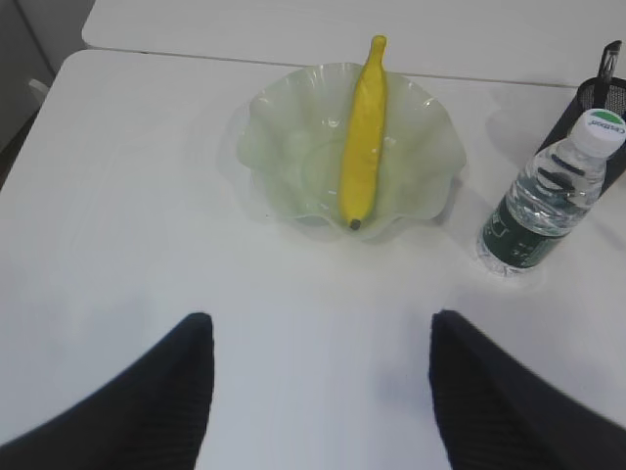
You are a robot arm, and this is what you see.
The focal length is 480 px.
* **the plate at x=282, y=147 depth estimate:** 50.4 cm
* **camera range to pixel x=150, y=446:** 7.9 cm
* **pixel x=25, y=351 depth:** 39.3 cm
* **direct distance the plate at x=282, y=147–pixel x=150, y=446:** 43.9 cm
* **range to pixel x=496, y=291:** 44.8 cm
